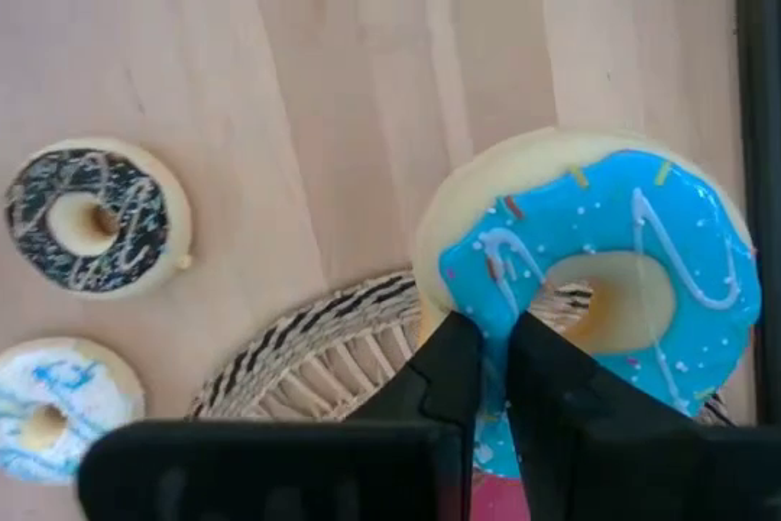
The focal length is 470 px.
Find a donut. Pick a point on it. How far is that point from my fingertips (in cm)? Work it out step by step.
Where the fingertips would meet: pixel (484, 338), depth ≈ 10.9 cm
Donut: pixel (96, 209), depth ≈ 23.2 cm
Forward = object depth − fingertip depth = 23.2 − 10.9 = 12.3 cm
Right of the fingertips ≈ -18.2 cm
Down from the fingertips ≈ -4.3 cm
Distance = √(forward² + right² + down²) = √(12.3² + (-18.2)² + (-4.3)²) = 22.4 cm
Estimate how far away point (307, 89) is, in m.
0.24
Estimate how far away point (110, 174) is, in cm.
22.2
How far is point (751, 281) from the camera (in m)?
0.10
